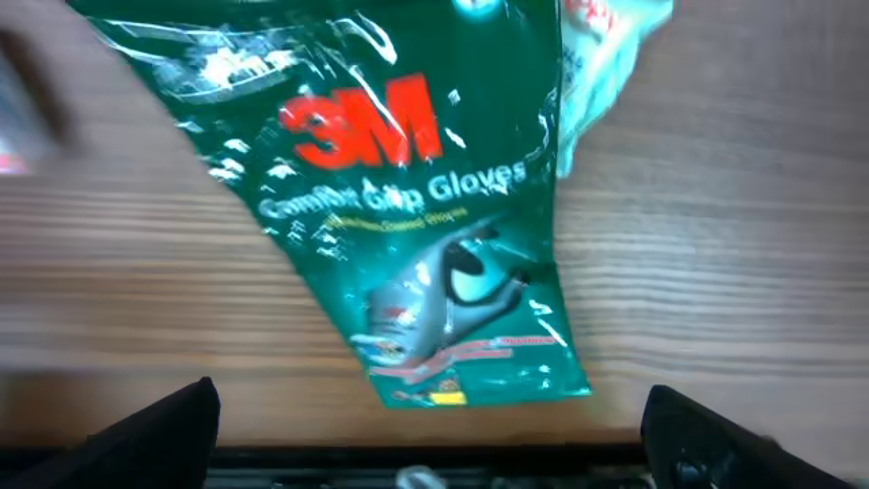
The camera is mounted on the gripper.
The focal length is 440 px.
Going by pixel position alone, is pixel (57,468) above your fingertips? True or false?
false
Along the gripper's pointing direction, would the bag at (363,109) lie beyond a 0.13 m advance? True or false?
false
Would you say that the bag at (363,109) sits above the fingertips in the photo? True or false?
true
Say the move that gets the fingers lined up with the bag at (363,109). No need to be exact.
left: 0.02 m, then up: 0.05 m
